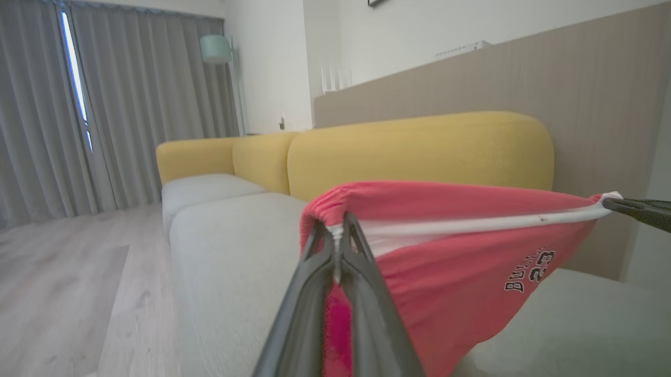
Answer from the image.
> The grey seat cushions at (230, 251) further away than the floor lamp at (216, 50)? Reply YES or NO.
NO
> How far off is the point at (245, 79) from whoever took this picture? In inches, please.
It's roughly 103.9 inches from the lens.
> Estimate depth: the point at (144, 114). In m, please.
About 2.648 meters from the camera.
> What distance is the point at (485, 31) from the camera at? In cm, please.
Its depth is about 101.3 centimeters.
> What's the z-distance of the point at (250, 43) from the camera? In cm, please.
235.4 centimeters.
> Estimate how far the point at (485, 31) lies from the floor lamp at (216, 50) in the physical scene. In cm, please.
Looks like 240.7 centimeters.
